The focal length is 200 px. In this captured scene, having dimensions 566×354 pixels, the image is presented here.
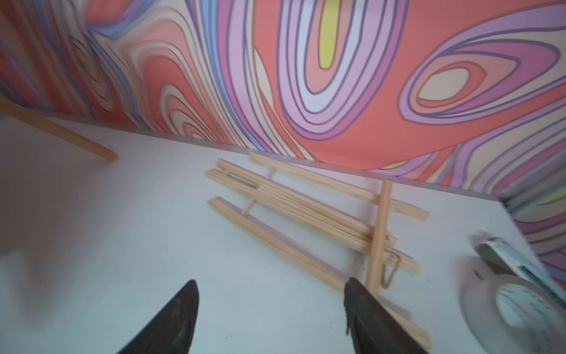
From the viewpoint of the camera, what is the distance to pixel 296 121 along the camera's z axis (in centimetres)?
42.3

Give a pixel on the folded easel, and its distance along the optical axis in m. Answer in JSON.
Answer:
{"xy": [306, 210], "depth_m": 0.358}

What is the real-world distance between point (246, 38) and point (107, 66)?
1.012ft

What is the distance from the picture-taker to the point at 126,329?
0.24 meters

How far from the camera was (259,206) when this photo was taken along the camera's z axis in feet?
1.21

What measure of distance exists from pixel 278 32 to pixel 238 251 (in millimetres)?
337

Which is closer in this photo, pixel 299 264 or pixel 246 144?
pixel 299 264

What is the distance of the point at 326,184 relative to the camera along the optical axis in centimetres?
40.9

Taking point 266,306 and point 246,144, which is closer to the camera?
point 266,306

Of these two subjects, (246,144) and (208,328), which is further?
(246,144)

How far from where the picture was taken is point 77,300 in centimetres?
26.1

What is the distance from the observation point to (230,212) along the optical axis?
0.34m

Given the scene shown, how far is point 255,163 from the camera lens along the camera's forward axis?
44.1 cm

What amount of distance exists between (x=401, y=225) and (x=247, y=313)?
30.1 cm

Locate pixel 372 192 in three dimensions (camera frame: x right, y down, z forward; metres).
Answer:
(0.205, 0.030, 0.408)

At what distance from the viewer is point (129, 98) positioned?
455 millimetres

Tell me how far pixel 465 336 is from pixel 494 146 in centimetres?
32.0

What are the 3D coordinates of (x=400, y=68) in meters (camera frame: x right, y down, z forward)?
(0.209, -0.165, 0.324)
